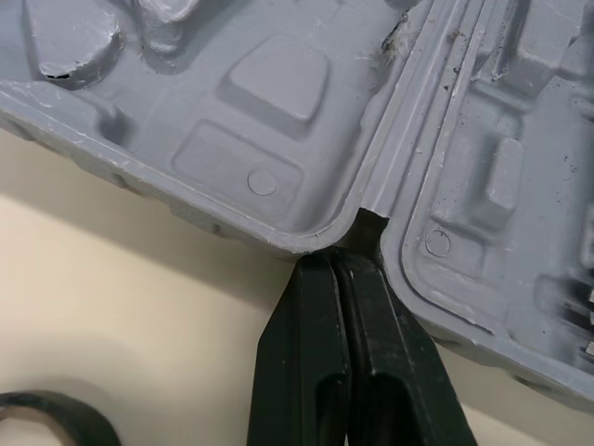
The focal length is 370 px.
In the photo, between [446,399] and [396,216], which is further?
[396,216]

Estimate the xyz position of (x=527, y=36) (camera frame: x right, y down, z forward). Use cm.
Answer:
(7.5, -6.2, 11.9)

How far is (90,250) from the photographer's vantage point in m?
0.096

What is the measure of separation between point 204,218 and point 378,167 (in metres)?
0.042

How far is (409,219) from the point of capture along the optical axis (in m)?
0.082

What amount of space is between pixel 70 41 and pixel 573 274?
15.1 cm

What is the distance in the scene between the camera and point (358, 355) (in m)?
0.061

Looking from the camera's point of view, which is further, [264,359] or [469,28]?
[469,28]

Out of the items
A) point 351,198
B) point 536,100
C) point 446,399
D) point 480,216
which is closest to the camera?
point 446,399

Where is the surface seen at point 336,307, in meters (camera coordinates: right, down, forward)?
(0.007, 0.016, 0.070)

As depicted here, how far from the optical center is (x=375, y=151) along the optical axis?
89 millimetres

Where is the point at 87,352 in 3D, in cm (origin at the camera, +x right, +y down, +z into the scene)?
(-5.1, 3.1, 8.8)

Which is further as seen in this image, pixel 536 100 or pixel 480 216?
pixel 536 100

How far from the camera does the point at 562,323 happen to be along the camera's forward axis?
100 millimetres

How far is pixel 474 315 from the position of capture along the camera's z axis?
7.6 centimetres

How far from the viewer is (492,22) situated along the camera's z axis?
119mm

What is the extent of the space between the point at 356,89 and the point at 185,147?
5.6cm

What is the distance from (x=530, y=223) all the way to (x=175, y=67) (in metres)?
0.114

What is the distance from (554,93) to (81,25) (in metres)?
0.154

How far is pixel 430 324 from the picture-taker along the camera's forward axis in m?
0.075

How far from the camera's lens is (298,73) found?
11.2 cm

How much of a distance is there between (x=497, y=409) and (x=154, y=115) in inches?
4.76

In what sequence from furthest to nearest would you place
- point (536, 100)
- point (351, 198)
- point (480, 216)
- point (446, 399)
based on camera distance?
point (536, 100)
point (480, 216)
point (351, 198)
point (446, 399)
